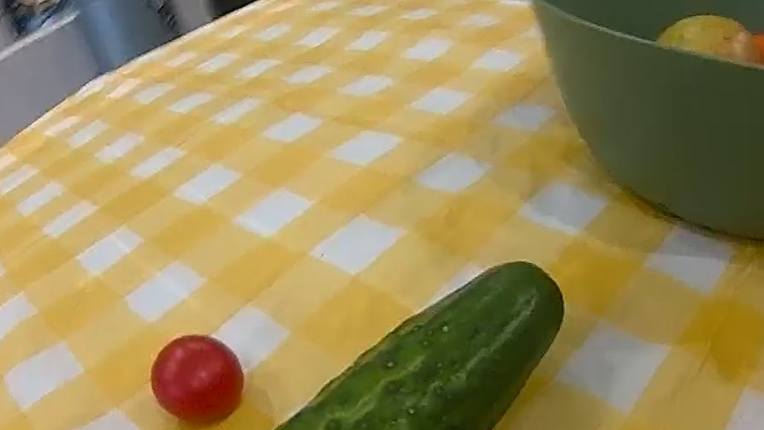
Operator: How wide is the small red tomato at pixel (x=198, y=378), so I know how far to open the claw (cm)?
Robot: roughly 3 cm
Operator: Next: the small red tomato at pixel (x=198, y=378) or the green cucumber at pixel (x=385, y=415), which is closer to the camera?
Robot: the green cucumber
Operator: Work out how far the small red tomato at pixel (x=198, y=378) is from the green cucumber at pixel (x=385, y=415). Answer in cm.
Robot: roughly 8 cm
Operator: What is the distance between the camera and the green bowl at pixel (x=727, y=158) (cm)?
Robot: roughly 18 cm
